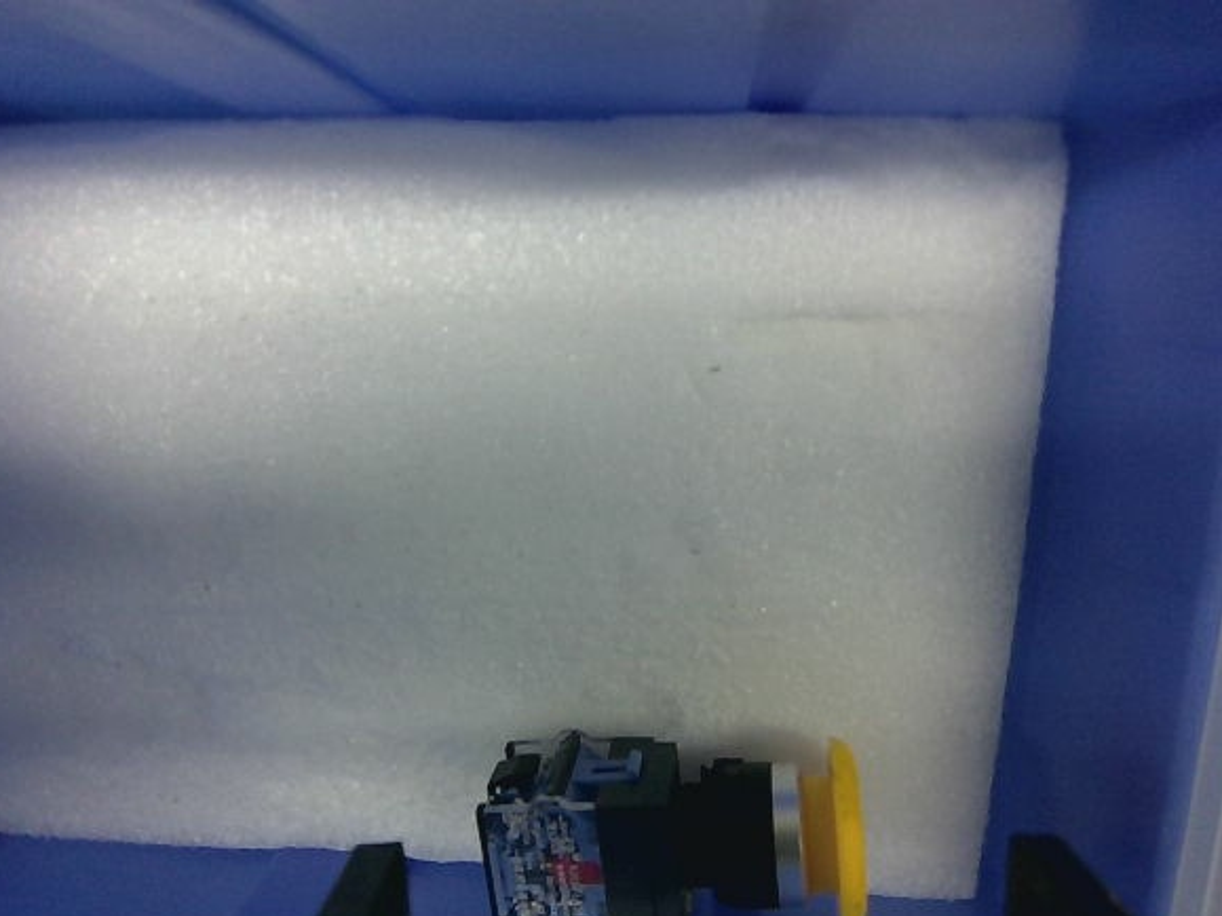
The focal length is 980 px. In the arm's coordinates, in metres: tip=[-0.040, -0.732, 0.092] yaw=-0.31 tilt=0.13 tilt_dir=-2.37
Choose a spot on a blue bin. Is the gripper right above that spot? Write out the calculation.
Blue bin: pixel (1149, 691)
Spot straight below the gripper: (693, 703)
Gap right in the image ~ 0.083 m
Gap up in the image ~ 0.018 m
Image right, in the arm's axes = (cos(yaw), sin(yaw)) = (cos(-0.31), sin(-0.31)) = (0.952, -0.305)
Image up, in the arm's axes = (-sin(yaw), cos(yaw)) = (0.305, 0.952)
Move = gap right * image right + gap up * image up = 0.083 * (0.952, -0.305) + 0.018 * (0.305, 0.952) = (0.085, -0.008) m
Goal = tip + move = (-0.040, -0.732) + (0.085, -0.008) = (0.045, -0.740) m
Length of the move = sqrt(0.085**2 + (-0.008)**2) = 0.085 m
Lined up (within 0.02 m)? 0.085 >= 0.02, so no
